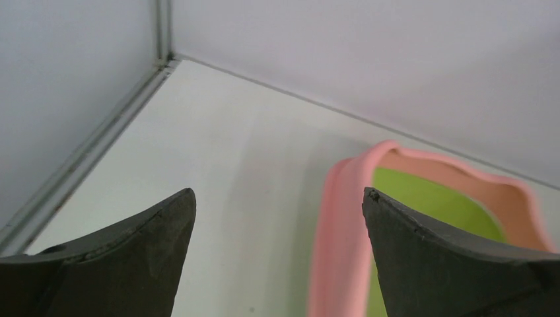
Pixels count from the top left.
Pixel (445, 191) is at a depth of 0.430 meters.
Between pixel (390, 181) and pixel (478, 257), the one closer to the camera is pixel (478, 257).
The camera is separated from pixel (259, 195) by 0.429 meters.
